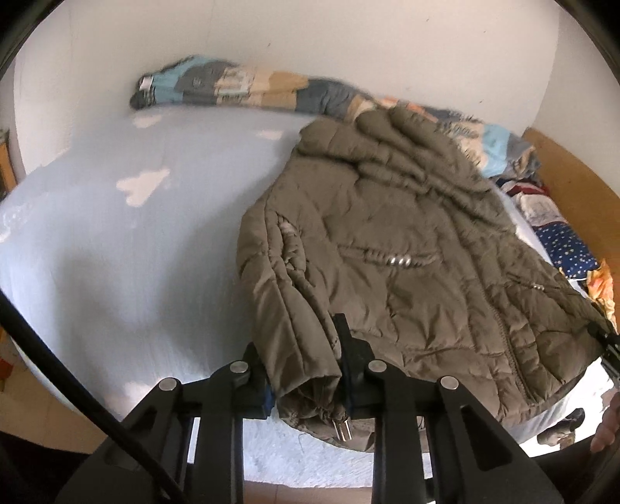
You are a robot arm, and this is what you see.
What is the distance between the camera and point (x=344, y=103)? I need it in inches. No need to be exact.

26 inches

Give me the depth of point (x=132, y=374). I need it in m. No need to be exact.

0.13 meters

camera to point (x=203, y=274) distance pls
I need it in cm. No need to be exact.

21 centimeters

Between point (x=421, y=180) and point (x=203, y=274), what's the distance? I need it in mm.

326 millimeters

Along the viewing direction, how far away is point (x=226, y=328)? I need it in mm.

182 millimeters

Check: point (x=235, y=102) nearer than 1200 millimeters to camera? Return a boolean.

true

